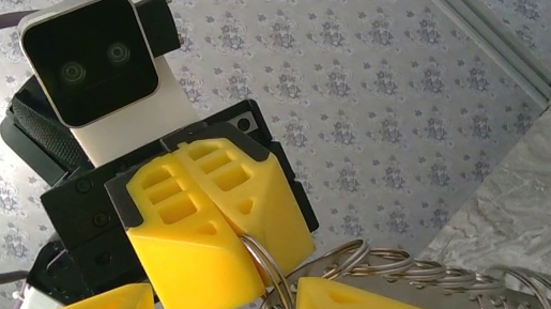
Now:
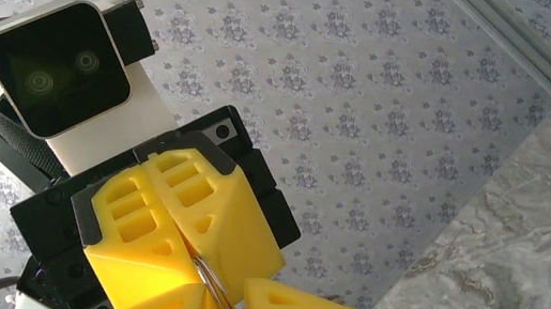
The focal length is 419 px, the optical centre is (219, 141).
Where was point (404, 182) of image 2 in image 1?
[398, 188]
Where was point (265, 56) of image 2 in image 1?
[262, 64]
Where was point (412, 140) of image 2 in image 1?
[405, 147]
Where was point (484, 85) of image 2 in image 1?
[474, 93]
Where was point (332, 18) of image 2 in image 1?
[327, 28]
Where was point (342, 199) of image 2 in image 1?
[337, 205]
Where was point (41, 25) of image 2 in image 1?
moved
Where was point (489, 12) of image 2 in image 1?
[478, 23]
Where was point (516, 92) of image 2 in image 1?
[504, 101]
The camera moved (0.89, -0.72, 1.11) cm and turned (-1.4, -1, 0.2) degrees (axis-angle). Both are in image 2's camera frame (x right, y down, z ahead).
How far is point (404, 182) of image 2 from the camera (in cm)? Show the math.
In image 1: (398, 188)
Lens distortion: small
With the camera's turn undone = (398, 188) rotated by (1.4, 1, -0.2) degrees = (406, 177)
Shift in y = 177 - 182 = -5 px, too small to triangulate
Depth by eye ~ 75.4 cm
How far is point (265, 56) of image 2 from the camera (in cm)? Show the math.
In image 1: (262, 64)
Lens distortion: small
With the camera's turn undone = (262, 64) rotated by (1.4, 1, -0.2) degrees = (269, 53)
Shift in x = 269 - 265 = 4 px, too small to triangulate
Depth by eye ~ 70.4 cm
